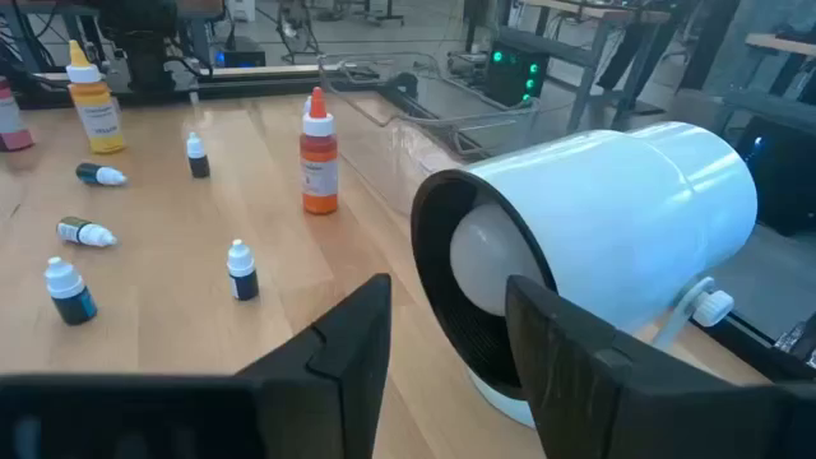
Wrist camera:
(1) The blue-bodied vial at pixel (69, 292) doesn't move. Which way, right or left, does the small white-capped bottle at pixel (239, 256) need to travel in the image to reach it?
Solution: left
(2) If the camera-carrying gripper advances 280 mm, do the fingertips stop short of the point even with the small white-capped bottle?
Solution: No.
